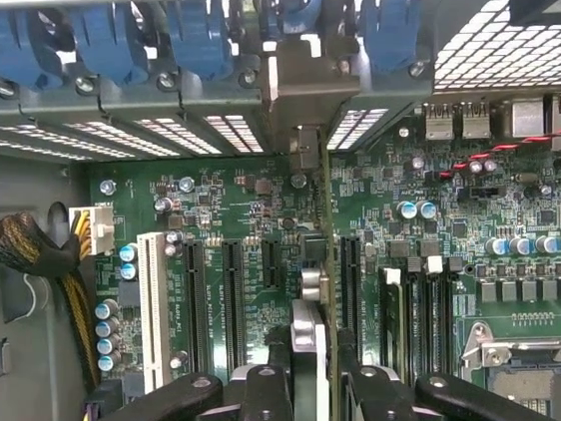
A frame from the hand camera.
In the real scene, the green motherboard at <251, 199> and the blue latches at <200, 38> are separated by 5.0 inches, point to point.
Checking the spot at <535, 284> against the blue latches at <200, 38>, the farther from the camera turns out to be the spot at <535, 284>.
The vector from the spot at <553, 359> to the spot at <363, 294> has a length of 4.2 inches.
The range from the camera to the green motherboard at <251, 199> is 8.1 inches.
